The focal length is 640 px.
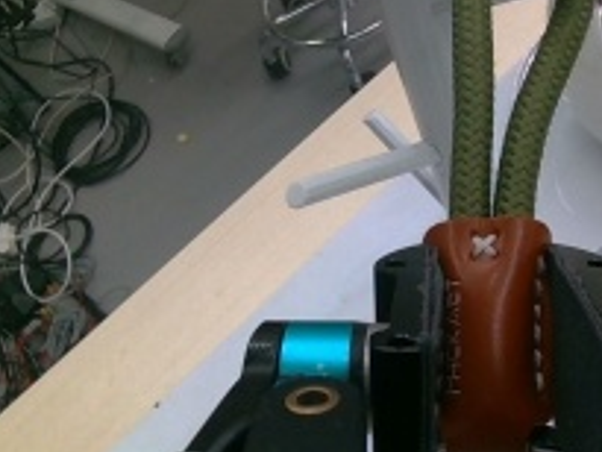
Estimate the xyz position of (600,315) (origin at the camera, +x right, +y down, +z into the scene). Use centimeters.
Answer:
(3.8, 1.1, 7.6)

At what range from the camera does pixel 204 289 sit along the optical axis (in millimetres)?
393

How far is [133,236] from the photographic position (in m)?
1.331

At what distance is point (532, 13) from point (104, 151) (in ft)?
3.957

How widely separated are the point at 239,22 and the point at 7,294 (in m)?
0.771

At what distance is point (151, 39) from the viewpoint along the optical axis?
1534mm

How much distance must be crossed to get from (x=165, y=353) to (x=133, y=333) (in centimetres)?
2.8

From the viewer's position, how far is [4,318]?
130.3 cm

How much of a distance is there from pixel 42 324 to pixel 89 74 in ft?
2.138

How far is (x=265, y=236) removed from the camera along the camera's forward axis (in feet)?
1.301

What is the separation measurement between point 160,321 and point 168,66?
126.4 cm

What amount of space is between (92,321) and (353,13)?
78.1 cm

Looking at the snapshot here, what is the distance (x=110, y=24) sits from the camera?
1.631 m

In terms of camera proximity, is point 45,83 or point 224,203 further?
point 45,83

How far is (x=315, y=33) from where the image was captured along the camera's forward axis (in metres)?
1.377

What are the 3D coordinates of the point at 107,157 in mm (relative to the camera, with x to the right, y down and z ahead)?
(-397, -143, 1463)

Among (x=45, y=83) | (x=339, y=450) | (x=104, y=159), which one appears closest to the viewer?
(x=339, y=450)

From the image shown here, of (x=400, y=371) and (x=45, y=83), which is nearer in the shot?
(x=400, y=371)

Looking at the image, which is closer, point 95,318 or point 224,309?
point 224,309

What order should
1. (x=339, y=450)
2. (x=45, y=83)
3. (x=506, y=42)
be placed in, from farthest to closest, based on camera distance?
(x=45, y=83), (x=506, y=42), (x=339, y=450)

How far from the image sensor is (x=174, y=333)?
0.384 m

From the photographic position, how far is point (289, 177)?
41.4 cm

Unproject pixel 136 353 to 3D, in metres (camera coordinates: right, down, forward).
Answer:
(-0.092, 0.074, 0.387)
